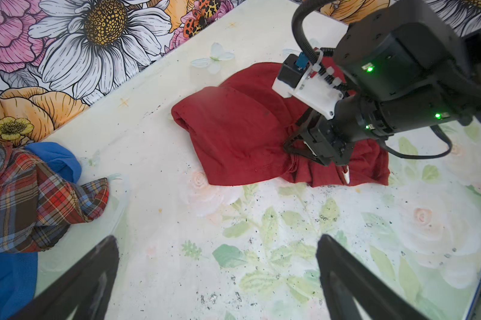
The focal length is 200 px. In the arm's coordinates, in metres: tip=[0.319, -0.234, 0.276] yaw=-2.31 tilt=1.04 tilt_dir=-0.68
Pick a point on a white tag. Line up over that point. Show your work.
White tag: pixel (347, 174)
Where the gripper would land: (233, 266)
Gap right in the picture ≈ 0.199 m
Gap up in the picture ≈ 0.123 m
Picture right, in the arm's axes = (cos(yaw), sin(yaw)) = (cos(-2.31), sin(-2.31)) = (-0.674, -0.739)
Picture up, in the arm's axes = (-sin(yaw), cos(yaw)) = (0.739, -0.674)
Move = gap right × picture right + gap up × picture up = 0.199 × (-0.674, -0.739) + 0.123 × (0.739, -0.674) = (-0.043, -0.230) m
Target = tip + move = (0.319, -0.234) + (-0.043, -0.230) = (0.276, -0.464) m
Length of the move = √((-0.043)² + (-0.230)²) = 0.234 m
Lined up already (within 0.02 m)? 0.234 ≥ 0.02, so no
